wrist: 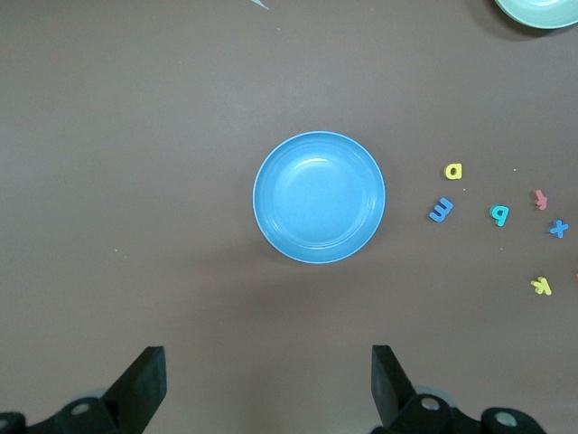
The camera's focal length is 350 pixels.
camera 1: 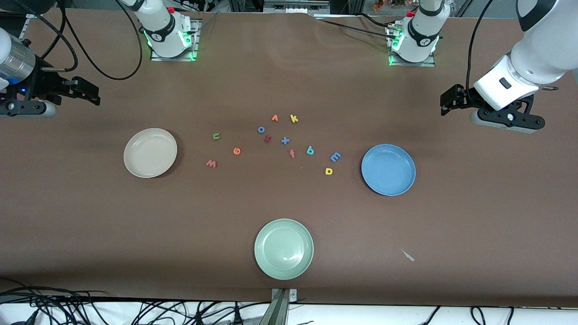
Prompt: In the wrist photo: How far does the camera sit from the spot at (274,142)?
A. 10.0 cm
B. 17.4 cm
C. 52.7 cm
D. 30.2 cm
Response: C. 52.7 cm

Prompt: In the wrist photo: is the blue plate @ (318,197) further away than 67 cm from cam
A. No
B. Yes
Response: A. No

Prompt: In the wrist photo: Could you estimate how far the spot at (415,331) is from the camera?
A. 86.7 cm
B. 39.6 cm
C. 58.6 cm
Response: C. 58.6 cm

